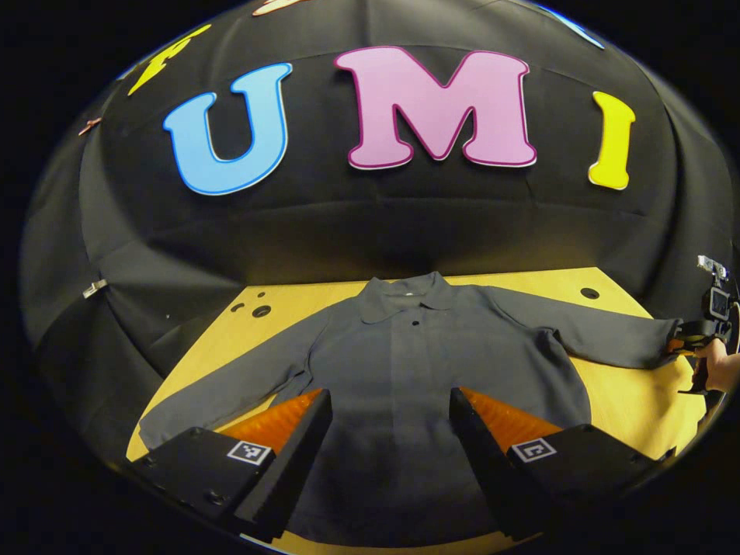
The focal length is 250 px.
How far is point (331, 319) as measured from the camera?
1.719 feet

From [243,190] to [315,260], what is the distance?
0.261 meters

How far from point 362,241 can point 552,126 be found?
0.504m

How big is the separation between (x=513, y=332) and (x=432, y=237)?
28.2cm

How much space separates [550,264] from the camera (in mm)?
542

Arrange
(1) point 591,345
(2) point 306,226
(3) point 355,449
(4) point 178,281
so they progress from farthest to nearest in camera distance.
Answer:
(4) point 178,281
(2) point 306,226
(1) point 591,345
(3) point 355,449

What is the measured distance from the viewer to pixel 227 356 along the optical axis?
1.495ft

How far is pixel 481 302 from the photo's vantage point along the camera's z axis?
49.9 centimetres

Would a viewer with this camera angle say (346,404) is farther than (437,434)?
Yes

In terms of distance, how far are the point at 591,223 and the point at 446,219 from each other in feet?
1.315

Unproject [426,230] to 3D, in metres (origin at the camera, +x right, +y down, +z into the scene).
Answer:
(0.120, -0.113, 0.511)

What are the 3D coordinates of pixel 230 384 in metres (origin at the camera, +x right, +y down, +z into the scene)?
(-0.258, 0.217, 0.362)

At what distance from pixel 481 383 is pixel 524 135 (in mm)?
498

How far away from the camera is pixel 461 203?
1.479 ft

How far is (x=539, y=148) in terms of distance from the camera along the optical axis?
1.098 ft

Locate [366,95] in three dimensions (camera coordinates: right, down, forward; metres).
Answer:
(-0.013, -0.353, 0.316)

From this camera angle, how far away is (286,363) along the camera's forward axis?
0.402m

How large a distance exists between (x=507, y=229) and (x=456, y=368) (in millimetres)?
357

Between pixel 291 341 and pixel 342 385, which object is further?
pixel 291 341

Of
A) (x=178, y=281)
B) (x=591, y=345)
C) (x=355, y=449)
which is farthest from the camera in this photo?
(x=178, y=281)

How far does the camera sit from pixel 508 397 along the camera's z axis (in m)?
0.276

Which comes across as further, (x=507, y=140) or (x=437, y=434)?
(x=507, y=140)

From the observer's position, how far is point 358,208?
0.483 m
